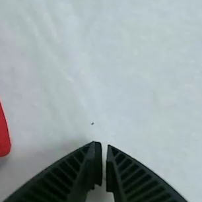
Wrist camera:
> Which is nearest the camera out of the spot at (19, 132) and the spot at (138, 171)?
The spot at (138, 171)
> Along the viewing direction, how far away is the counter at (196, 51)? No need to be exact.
14 centimetres
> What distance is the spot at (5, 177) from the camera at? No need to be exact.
13 centimetres
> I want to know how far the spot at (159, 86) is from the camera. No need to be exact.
14 centimetres
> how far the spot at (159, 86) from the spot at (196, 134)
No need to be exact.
3 centimetres
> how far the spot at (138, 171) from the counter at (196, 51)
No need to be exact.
7 centimetres
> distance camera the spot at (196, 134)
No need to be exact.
13 centimetres
